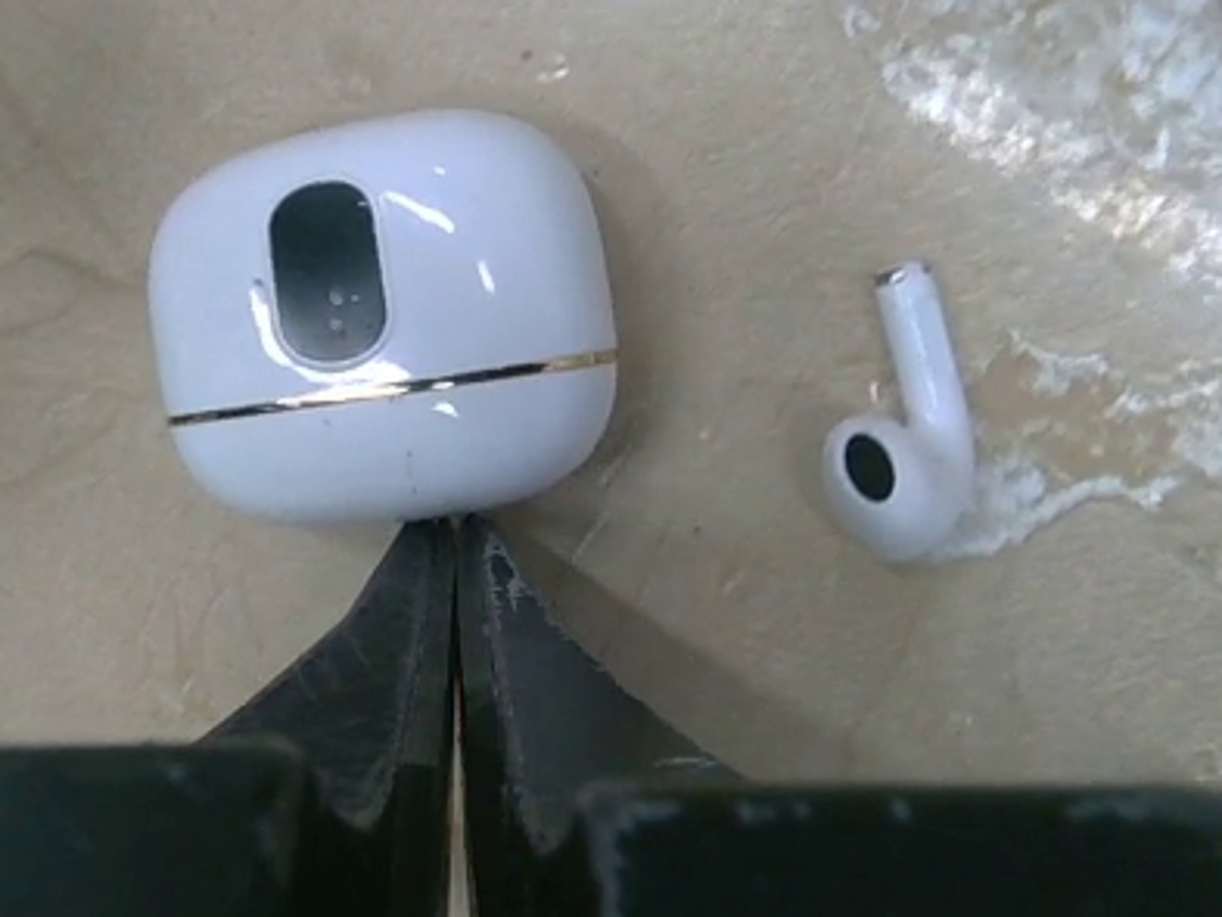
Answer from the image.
I need the width of the white charging case seen at (x=377, y=296).
(A) 2.0 inches
(B) 3.4 inches
A
